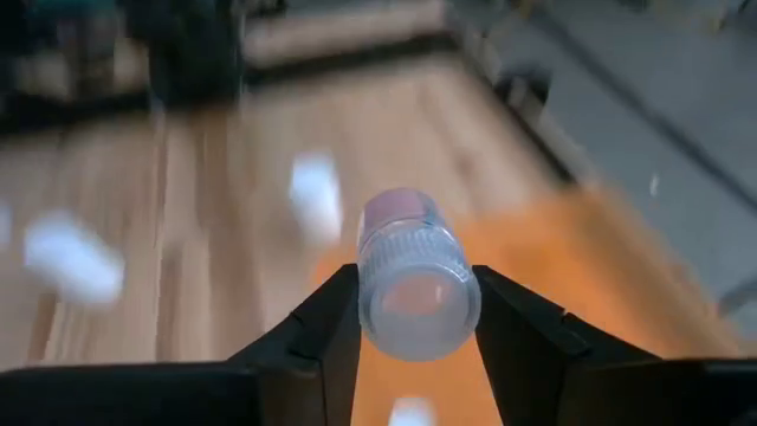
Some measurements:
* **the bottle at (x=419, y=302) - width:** 3 centimetres.
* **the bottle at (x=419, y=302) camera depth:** 9 centimetres.
